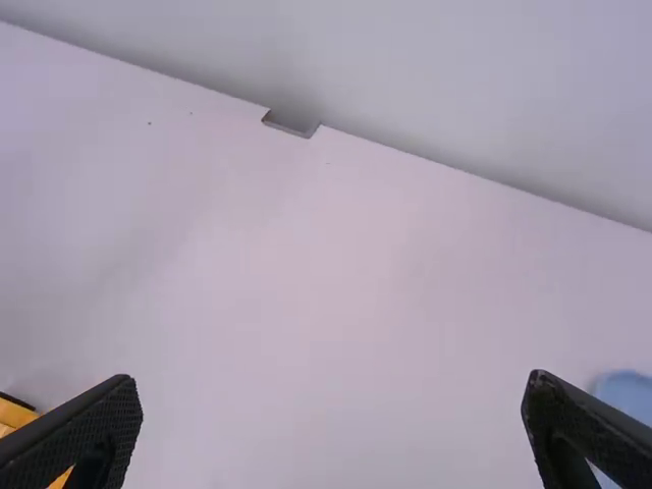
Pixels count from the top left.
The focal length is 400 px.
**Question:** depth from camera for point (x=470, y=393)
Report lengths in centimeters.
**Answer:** 30.3 centimeters

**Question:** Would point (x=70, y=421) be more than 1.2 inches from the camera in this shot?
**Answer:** yep

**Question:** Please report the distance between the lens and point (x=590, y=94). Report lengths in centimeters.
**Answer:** 35.6 centimeters

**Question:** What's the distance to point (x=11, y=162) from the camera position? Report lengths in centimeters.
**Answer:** 40.4 centimeters

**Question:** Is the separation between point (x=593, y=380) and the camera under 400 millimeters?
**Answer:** yep

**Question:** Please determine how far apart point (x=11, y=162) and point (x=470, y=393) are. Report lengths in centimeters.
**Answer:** 48.6 centimeters

